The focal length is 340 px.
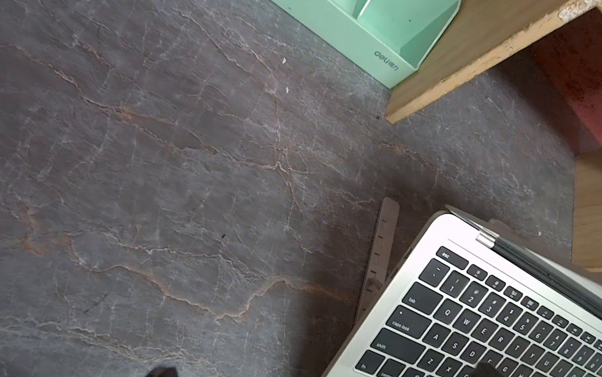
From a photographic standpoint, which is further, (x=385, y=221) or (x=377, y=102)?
(x=377, y=102)

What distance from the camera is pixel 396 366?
0.232 meters

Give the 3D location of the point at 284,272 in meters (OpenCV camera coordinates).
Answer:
(-0.013, 0.066, 0.288)

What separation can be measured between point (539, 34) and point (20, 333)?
0.385 metres

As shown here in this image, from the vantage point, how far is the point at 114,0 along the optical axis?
27.2 cm

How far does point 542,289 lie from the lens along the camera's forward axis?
9.04 inches

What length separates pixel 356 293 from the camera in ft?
1.030

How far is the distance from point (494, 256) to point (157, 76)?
278mm

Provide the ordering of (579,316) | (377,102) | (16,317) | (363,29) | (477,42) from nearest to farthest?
(16,317) → (579,316) → (477,42) → (363,29) → (377,102)

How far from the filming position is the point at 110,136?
252 mm

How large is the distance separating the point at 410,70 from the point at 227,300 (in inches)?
10.97

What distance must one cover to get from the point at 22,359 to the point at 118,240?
78 mm

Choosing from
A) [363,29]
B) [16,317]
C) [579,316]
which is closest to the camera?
[16,317]

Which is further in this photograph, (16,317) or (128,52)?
(128,52)

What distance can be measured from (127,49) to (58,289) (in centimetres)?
16.8

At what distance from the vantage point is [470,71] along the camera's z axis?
11.12 inches

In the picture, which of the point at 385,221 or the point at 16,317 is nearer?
the point at 16,317

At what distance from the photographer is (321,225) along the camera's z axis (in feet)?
1.026

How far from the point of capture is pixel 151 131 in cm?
26.5

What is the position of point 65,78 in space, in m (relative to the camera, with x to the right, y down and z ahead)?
(-0.164, -0.072, 0.247)

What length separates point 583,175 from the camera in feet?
1.744

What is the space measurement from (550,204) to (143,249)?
21.84 inches

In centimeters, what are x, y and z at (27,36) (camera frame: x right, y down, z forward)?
(-18.5, -9.7, 24.3)
